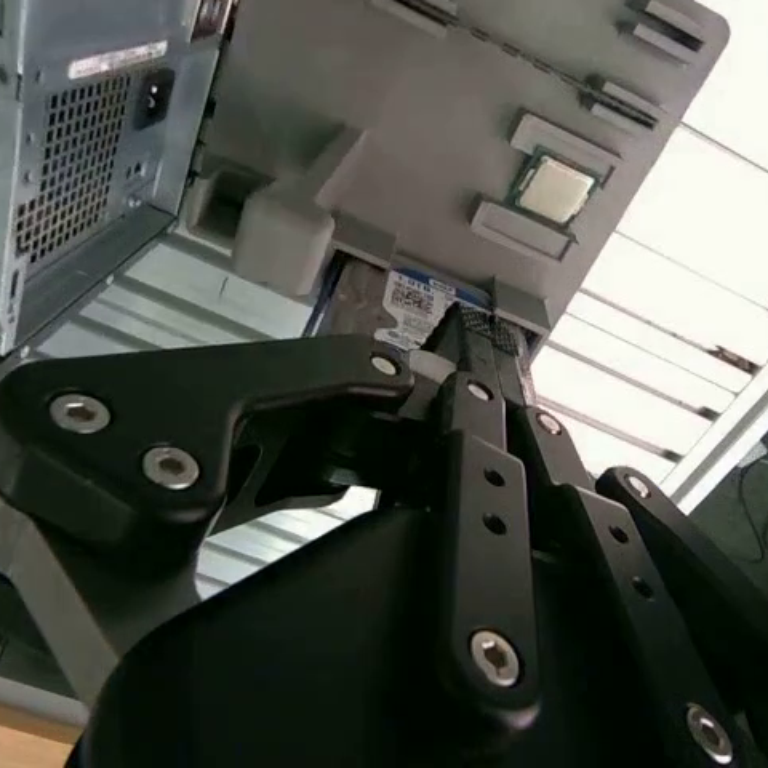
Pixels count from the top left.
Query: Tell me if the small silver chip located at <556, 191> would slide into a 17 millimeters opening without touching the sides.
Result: no
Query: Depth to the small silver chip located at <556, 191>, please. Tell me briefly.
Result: 328 millimeters from the camera.
